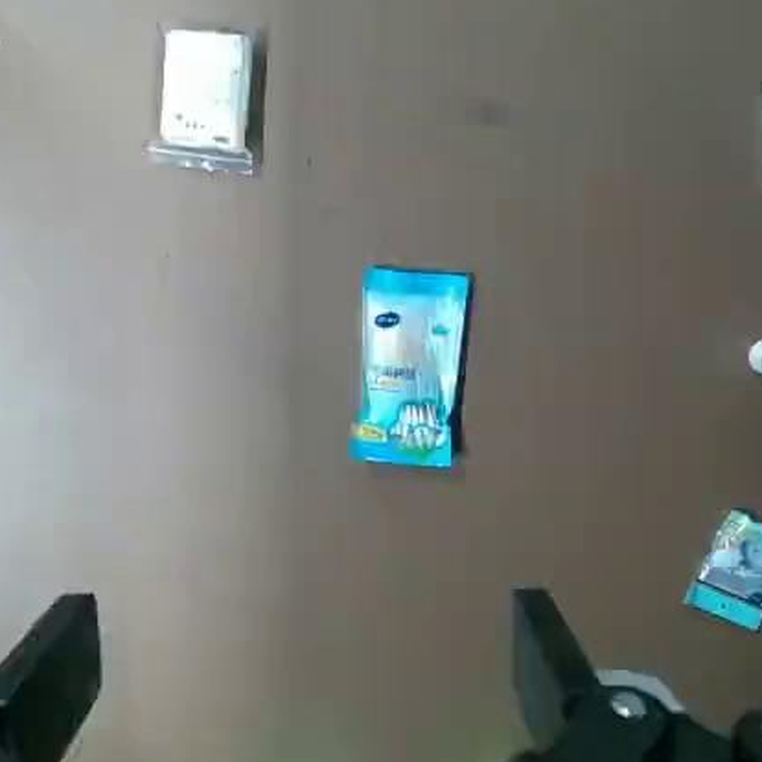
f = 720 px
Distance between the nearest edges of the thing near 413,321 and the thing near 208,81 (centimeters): 13.8
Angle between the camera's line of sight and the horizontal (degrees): 81
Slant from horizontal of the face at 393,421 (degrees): 5
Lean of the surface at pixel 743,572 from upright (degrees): 89
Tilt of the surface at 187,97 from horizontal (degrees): 5
